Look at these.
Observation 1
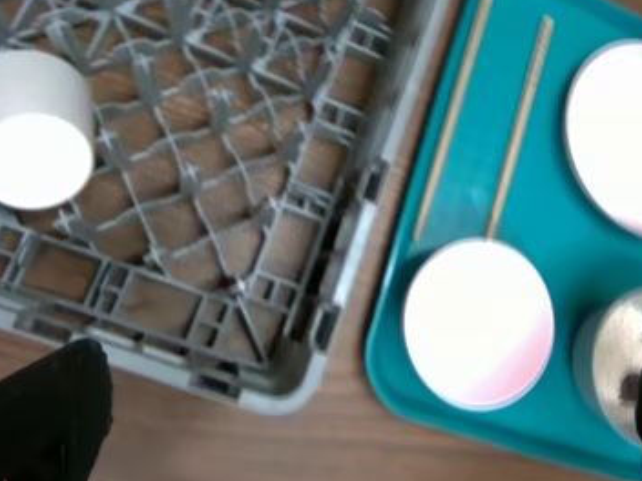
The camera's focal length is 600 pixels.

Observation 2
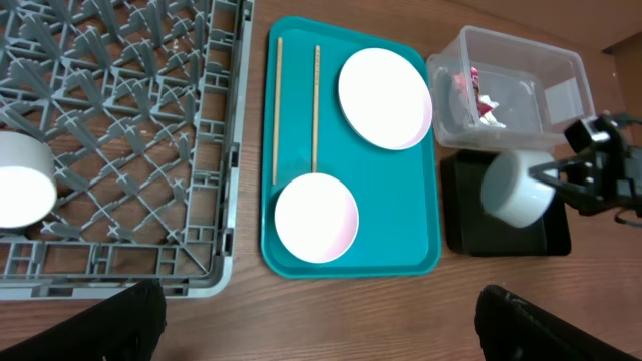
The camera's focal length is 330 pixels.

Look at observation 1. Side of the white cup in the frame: left.
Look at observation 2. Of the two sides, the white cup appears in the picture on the right.
